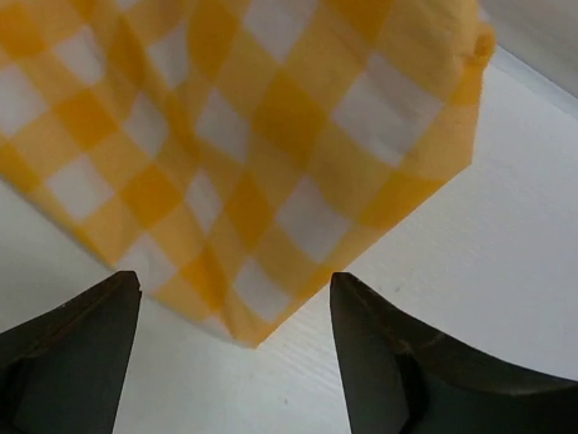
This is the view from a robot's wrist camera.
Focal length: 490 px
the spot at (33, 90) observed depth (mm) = 228
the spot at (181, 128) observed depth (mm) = 225
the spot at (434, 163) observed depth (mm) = 144
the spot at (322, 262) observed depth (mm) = 183
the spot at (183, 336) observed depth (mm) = 253
